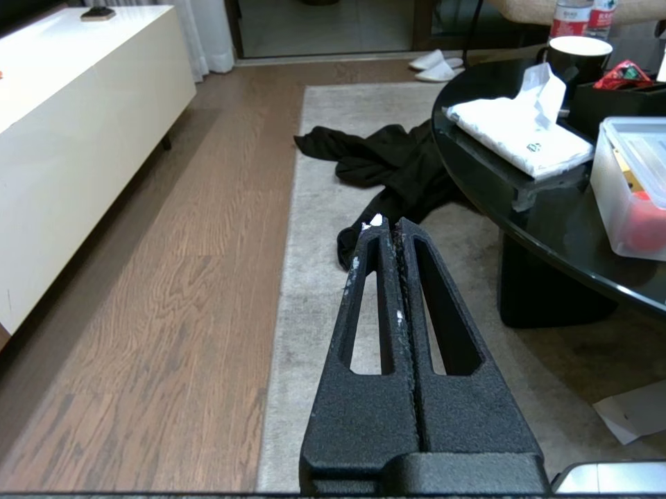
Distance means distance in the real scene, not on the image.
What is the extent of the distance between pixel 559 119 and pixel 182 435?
79.1 centimetres

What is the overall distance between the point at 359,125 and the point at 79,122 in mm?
939

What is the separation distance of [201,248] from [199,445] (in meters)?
0.518

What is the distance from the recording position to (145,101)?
1.239 meters

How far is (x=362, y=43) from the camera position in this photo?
235.7cm

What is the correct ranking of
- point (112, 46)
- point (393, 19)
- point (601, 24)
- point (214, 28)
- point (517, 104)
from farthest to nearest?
1. point (393, 19)
2. point (214, 28)
3. point (112, 46)
4. point (601, 24)
5. point (517, 104)

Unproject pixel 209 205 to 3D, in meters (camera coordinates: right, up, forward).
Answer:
(-0.341, 0.125, 1.277)

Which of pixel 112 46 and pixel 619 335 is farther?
pixel 112 46

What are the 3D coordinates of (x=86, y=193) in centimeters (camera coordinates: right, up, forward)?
(-52.7, 12.1, 98.3)

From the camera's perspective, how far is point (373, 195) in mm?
1238

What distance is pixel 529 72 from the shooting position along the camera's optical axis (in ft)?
2.039

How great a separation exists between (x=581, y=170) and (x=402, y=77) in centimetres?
161.8

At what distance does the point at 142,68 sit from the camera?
1.219 m

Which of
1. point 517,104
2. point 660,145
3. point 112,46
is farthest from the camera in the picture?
point 112,46

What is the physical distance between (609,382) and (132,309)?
0.962 m

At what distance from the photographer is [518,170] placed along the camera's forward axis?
1.799 ft

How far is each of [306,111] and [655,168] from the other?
146.9cm

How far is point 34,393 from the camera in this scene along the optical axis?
853mm

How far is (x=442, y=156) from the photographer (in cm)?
59.5

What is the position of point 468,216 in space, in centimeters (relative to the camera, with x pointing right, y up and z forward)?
(34.4, 8.4, 110.3)

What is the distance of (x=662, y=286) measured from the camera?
0.394m

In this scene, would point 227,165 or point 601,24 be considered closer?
point 601,24

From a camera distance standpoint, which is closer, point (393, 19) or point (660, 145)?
point (660, 145)
